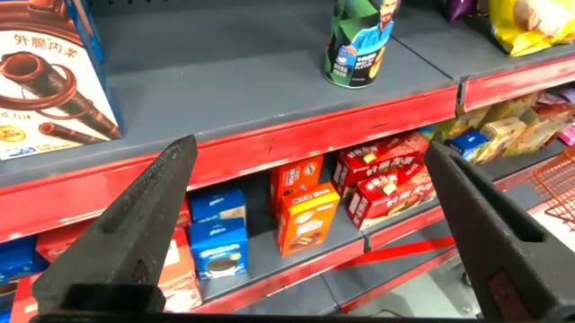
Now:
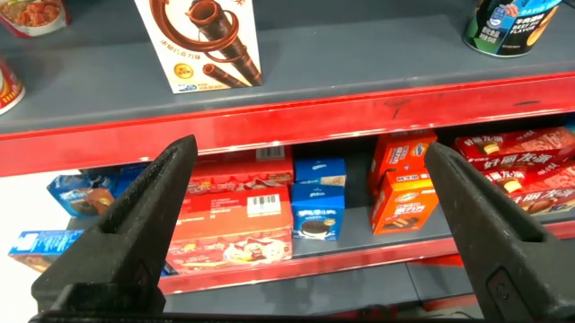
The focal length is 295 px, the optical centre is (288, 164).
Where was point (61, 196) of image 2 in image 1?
out of view
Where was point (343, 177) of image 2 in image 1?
[242, 207]
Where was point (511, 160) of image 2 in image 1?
[386, 165]
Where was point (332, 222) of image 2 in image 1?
[238, 255]
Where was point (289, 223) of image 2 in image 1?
[191, 270]
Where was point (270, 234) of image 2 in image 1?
[171, 286]
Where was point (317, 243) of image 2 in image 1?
[228, 280]
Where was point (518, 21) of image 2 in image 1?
[358, 59]
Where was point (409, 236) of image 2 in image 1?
[315, 251]
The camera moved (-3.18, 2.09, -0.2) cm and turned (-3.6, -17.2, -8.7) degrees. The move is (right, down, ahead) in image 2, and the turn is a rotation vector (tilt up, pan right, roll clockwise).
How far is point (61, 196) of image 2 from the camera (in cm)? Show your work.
Match in image 1: out of view, so can't triangulate
Estimated depth ≈ 60.6 cm
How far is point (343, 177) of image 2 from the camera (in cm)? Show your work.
Match in image 1: (242, 207)
Lens distortion: small
Corrected for the turn = (242, 207) rotated by (3.6, 17.2, 8.7) degrees = (326, 187)
Parallax in x = 326 - 343 = -17 px
Pixels from centre = 326 - 288 = 38 px
Depth = (focal length * move right - pixels from centre * move ahead) / parallax = (295 * (-3.18) - 38 * (-0.2)) / (-17) = (-938.1 - (-7.6)) / (-17) = -930.5 / (-17) = 54.7 cm
